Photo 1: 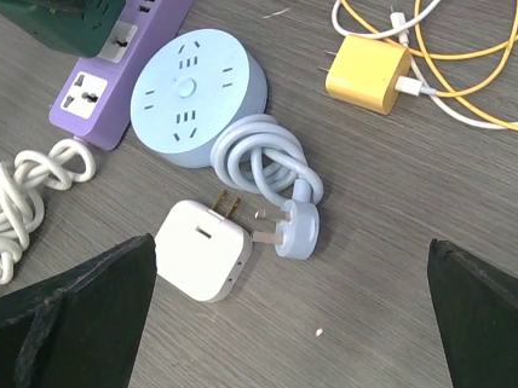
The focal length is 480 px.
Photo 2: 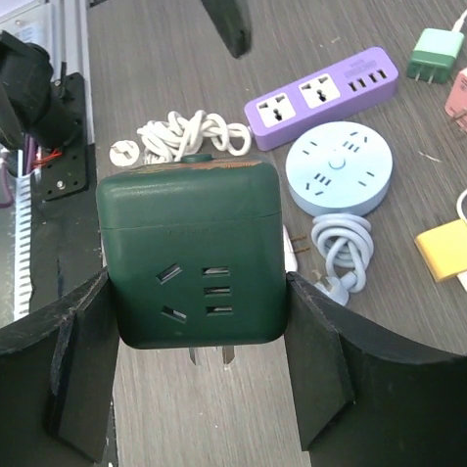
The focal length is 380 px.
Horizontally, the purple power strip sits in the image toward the right.
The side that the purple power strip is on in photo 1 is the left.
